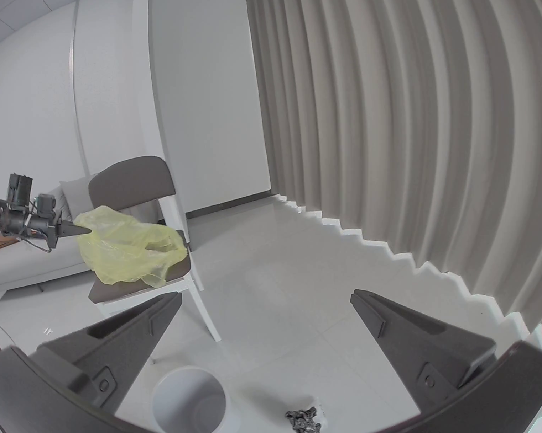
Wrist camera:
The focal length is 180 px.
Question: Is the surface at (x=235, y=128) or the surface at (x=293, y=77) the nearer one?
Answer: The surface at (x=293, y=77).

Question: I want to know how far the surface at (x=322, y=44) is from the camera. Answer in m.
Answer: About 1.00 m.

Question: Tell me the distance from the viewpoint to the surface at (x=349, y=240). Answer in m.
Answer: About 1.32 m.

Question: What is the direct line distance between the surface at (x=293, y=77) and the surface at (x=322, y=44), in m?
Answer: About 0.41 m.

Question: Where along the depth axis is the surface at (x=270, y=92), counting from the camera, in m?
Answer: About 1.74 m.

